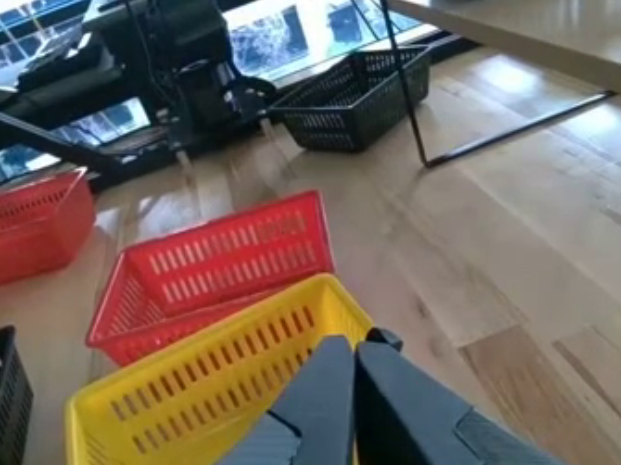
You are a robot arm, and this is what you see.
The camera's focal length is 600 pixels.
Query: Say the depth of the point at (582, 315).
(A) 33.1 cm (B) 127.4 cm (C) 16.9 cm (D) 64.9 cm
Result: (A)
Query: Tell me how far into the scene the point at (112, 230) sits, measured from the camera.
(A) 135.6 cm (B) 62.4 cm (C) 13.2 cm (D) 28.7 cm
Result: (B)
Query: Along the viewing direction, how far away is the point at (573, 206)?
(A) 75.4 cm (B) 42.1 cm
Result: (B)
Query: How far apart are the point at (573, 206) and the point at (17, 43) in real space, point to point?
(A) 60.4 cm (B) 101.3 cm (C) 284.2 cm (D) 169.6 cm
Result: (C)
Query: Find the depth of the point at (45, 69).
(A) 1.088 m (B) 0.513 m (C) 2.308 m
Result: (A)
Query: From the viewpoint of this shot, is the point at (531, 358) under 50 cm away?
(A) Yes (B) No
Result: (A)
